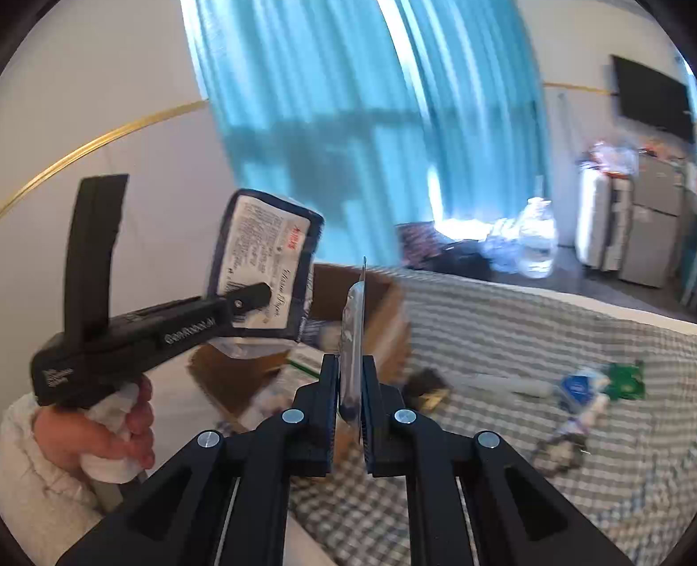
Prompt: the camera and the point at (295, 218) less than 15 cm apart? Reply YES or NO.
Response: NO.

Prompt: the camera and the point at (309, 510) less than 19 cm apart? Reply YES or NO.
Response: NO.

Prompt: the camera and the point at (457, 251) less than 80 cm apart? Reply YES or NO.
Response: NO.

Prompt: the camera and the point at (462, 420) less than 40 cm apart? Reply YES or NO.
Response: YES.

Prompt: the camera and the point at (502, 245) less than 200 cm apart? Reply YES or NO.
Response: YES.

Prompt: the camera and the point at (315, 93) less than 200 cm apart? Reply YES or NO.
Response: YES.

